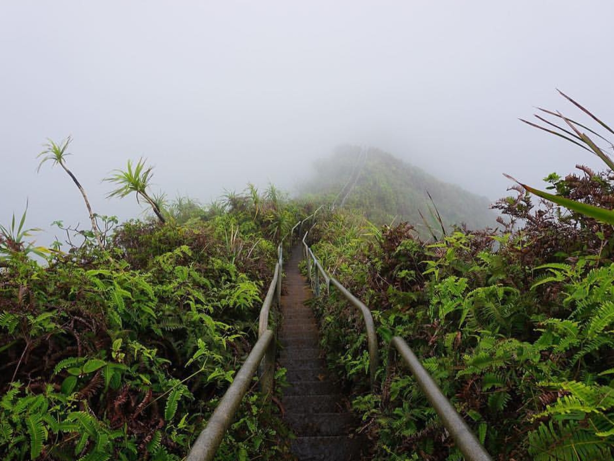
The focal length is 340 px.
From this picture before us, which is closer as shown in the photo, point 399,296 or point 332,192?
point 399,296

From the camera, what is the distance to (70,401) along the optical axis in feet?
5.49

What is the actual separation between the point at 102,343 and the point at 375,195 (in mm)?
25170

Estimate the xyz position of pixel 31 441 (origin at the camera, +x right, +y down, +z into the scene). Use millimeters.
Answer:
(-1191, 910, 1444)

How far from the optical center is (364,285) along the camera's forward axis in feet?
13.7

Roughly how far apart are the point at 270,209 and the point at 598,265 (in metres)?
12.1

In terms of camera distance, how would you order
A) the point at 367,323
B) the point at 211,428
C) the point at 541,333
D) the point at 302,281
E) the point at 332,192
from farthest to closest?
the point at 332,192, the point at 302,281, the point at 367,323, the point at 541,333, the point at 211,428

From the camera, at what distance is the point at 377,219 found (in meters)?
18.2

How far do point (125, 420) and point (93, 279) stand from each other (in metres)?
0.89

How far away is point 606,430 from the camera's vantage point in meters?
1.15

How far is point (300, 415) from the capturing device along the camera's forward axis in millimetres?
2970

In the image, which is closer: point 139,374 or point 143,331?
point 139,374

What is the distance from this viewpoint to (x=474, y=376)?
1.80m

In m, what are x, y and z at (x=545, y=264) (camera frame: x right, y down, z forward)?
(1.18, 0.17, 1.75)

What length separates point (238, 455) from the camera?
2.05 metres

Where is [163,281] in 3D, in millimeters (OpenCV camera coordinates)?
(-1370, 483, 3229)

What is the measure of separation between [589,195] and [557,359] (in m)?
1.15

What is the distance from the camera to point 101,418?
5.75 ft

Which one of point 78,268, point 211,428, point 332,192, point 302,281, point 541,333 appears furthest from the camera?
point 332,192

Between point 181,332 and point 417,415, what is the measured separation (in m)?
1.80

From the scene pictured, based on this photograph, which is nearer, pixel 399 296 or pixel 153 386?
pixel 153 386

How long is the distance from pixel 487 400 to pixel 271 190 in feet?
44.5

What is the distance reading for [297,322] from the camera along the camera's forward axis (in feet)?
19.1
